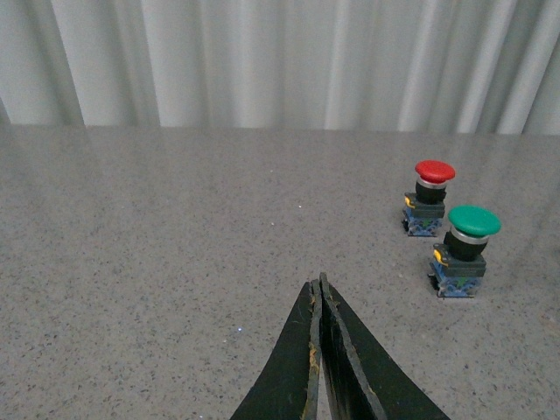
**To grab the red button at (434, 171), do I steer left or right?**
right

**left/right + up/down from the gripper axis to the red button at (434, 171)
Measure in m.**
right 0.142m / down 0.067m

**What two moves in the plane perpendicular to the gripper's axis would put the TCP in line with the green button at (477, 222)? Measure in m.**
right 0.144m / down 0.074m

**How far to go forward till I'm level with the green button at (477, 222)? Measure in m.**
about 0.153m

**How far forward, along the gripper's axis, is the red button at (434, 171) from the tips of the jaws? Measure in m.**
about 0.239m

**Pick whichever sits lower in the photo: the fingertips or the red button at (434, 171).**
the fingertips

